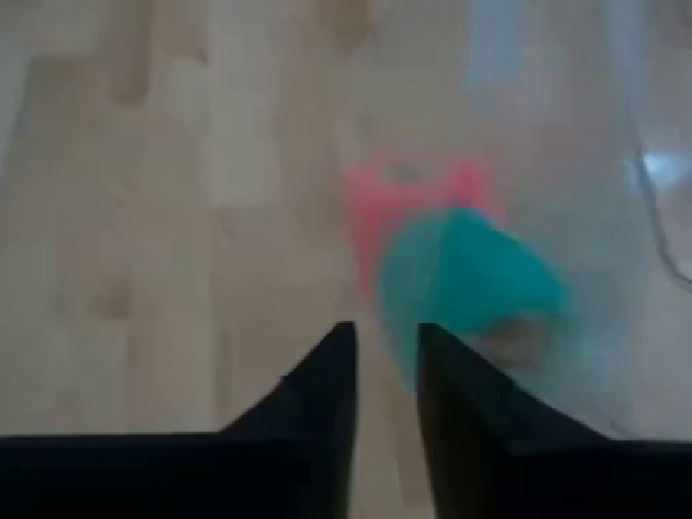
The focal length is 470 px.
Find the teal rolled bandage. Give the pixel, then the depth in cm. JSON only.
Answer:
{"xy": [477, 281], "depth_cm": 26.7}

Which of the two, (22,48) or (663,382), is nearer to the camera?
(663,382)

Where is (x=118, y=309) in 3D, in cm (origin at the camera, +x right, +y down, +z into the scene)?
(-12.1, 2.7, 24.6)

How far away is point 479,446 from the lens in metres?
0.07

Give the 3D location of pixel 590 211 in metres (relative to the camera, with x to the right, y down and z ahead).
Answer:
(0.156, -0.031, 0.301)

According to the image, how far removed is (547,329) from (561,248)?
5.6 centimetres

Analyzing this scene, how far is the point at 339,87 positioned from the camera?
1.111 ft

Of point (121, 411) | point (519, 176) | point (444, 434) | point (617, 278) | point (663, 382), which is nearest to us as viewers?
point (444, 434)

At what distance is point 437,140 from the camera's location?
32.1 centimetres

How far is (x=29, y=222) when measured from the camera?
0.27 meters

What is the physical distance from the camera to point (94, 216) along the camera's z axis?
0.27m

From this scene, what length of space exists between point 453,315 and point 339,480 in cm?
19.7

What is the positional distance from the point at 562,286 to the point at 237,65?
26.8cm

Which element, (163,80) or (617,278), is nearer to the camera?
(617,278)

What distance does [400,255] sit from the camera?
27.4 cm

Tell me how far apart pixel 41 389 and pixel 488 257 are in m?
0.25

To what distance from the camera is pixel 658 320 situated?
267 millimetres

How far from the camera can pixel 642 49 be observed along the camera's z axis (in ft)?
1.26
